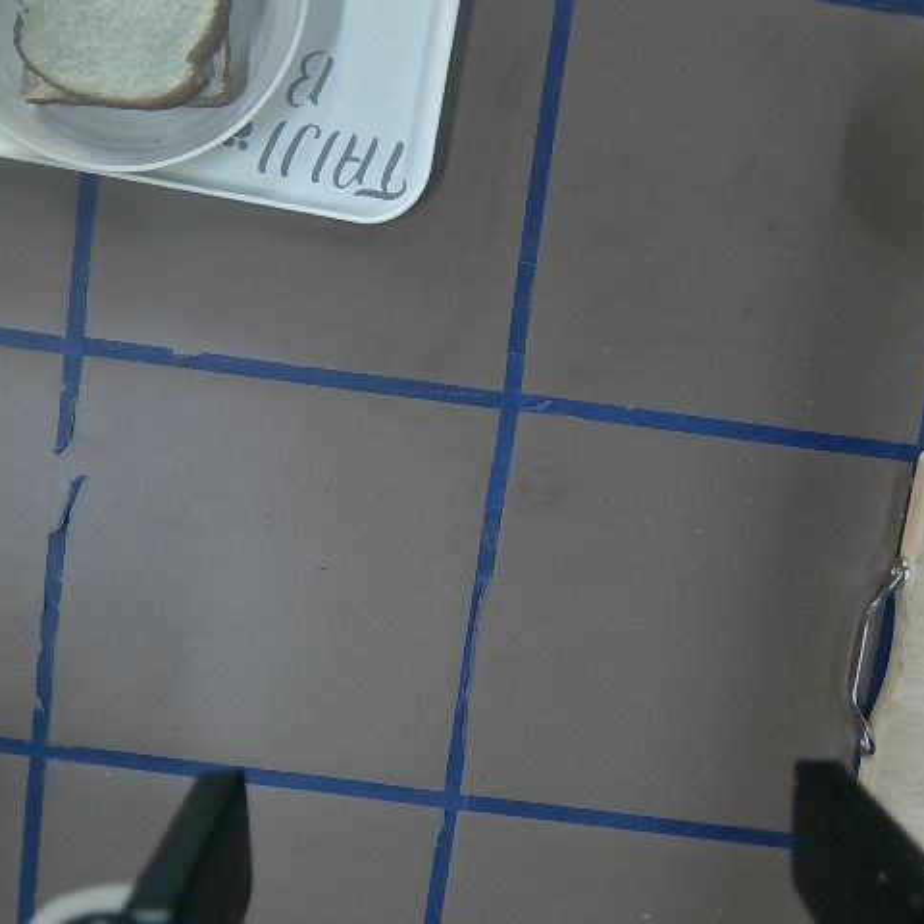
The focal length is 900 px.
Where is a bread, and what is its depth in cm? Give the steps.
Position in the image: (91, 52)
Opposite edges: (22, 54), (228, 54)
Size in pixels = 228 − 22 = 206 px
Real size ≈ 10.0 cm
Distance = focal length × real size ÷ size in pixels = 900 × 10.0 ÷ 206 = 43.7 cm
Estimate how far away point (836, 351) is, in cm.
49.6
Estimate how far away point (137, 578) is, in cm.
50.8
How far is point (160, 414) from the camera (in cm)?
49.6
